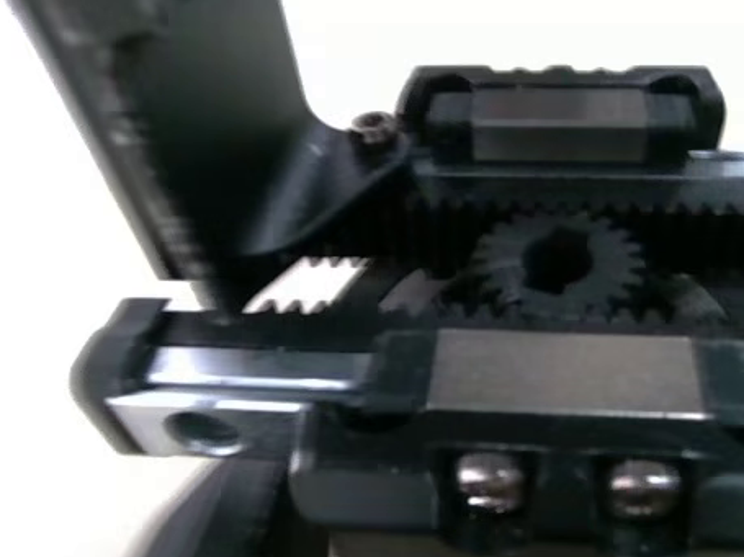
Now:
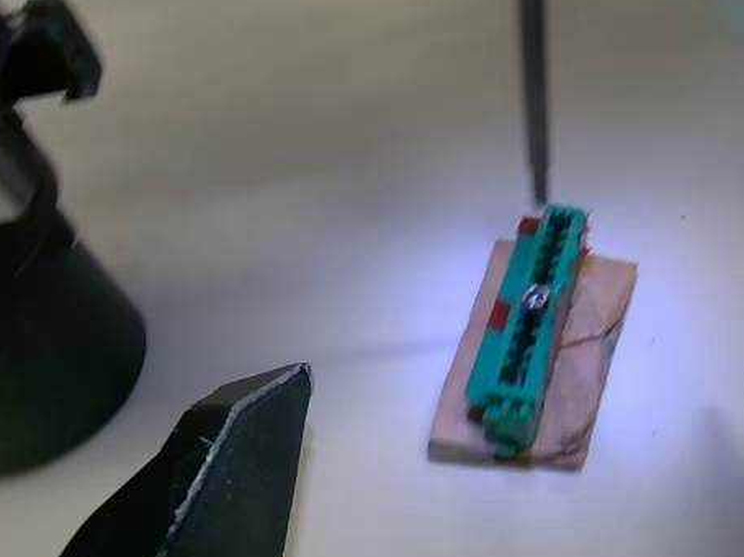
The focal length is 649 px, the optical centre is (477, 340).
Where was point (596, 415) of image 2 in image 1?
out of view
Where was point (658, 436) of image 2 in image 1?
out of view
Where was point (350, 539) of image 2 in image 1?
out of view
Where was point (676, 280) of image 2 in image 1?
out of view
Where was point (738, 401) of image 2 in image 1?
out of view
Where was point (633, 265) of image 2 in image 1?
out of view
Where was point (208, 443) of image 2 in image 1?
on the gripper
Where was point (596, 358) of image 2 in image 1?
out of view
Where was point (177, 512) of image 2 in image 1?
on the gripper
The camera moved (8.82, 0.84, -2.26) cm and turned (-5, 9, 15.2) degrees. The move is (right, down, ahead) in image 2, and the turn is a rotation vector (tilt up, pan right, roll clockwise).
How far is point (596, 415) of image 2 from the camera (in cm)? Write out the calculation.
Same point in image 1: out of view, so can't triangulate
Depth by eye: about 11.3 cm
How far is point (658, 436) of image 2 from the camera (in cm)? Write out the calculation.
Same point in image 1: out of view, so can't triangulate
Depth by eye: about 11.0 cm
